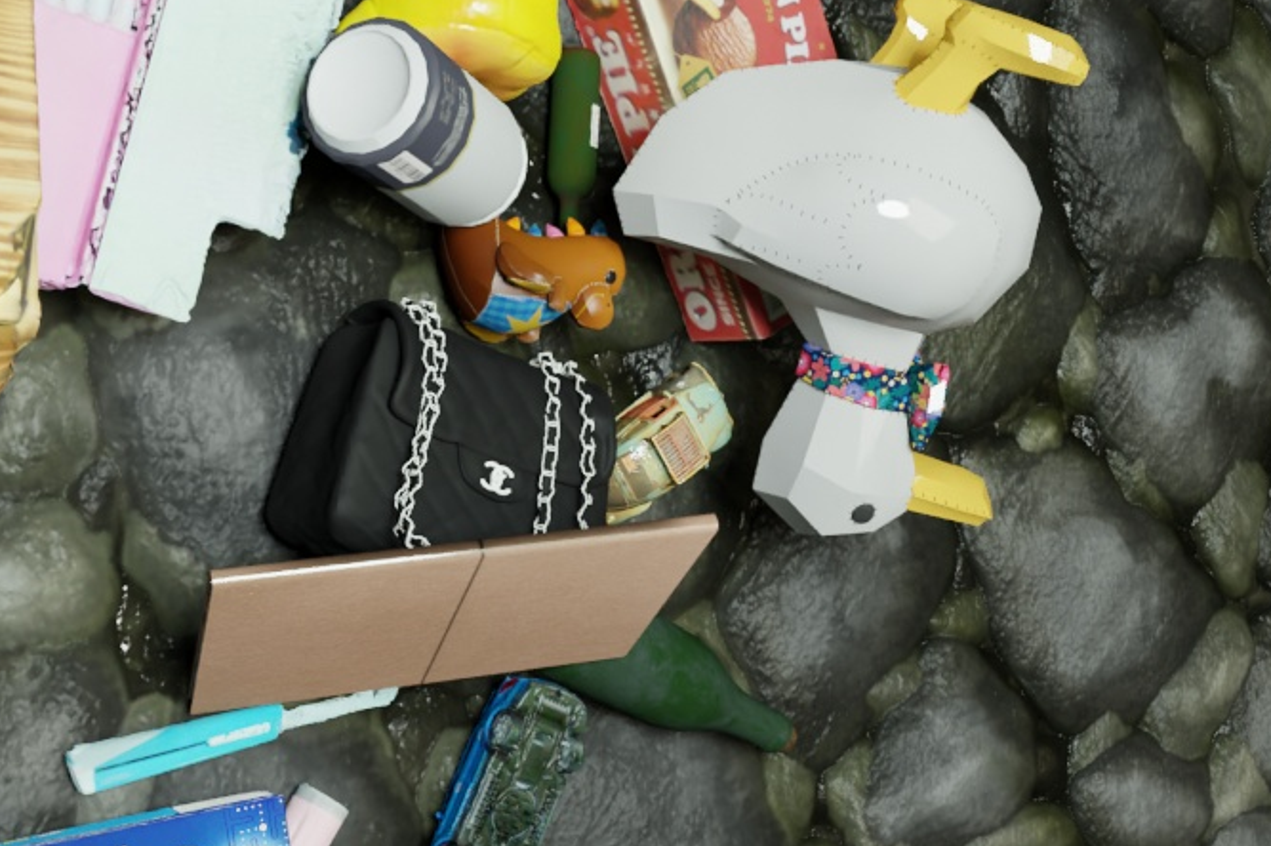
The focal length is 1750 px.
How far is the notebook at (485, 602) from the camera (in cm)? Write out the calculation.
Opposite edges: (199, 636), (685, 576)
True span: about 21.1 cm
Span in pixels = sqrt((685 - 199)^2 + (636 - 576)^2) = 490 px
Distance = focal length * true span / span in pixels = 1750 * 21.1 / 490 = 75.4 cm
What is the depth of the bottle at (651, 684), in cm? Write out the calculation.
Opposite edges: (567, 664), (781, 751)
True span: about 12.0 cm
Span in pixels = sqrt((781 - 567)^2 + (751 - 664)^2) = 231 px
Distance = focal length * true span / span in pixels = 1750 * 12.0 / 231 = 90.9 cm
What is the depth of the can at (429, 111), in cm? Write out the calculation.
Opposite edges: (316, 57), (519, 194)
True span: about 10.9 cm
Span in pixels = sqrt((519 - 316)^2 + (194 - 57)^2) = 245 px
Distance = focal length * true span / span in pixels = 1750 * 10.9 / 245 = 77.9 cm
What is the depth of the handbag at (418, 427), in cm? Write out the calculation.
Opposite edges: (284, 438), (617, 435)
True span: about 15.3 cm
Span in pixels = sqrt((617 - 284)^2 + (438 - 435)^2) = 333 px
Distance = focal length * true span / span in pixels = 1750 * 15.3 / 333 = 80.4 cm
